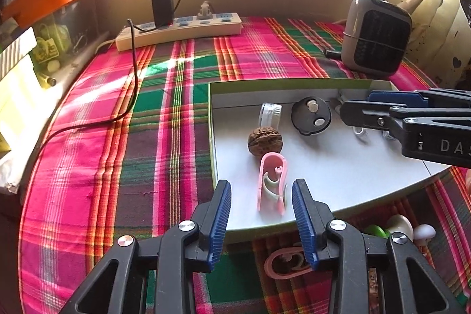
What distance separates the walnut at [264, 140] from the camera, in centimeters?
Around 17.3 centimeters.

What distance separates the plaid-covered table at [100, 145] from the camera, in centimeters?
Around 17.8 centimeters.

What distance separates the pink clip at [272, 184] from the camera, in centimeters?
Around 15.7 centimeters.

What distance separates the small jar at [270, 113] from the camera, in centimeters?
Around 19.0 centimeters.

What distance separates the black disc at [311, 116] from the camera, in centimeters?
Around 20.6 centimeters.

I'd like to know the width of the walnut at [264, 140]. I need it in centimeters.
It measures about 3.0 centimeters.

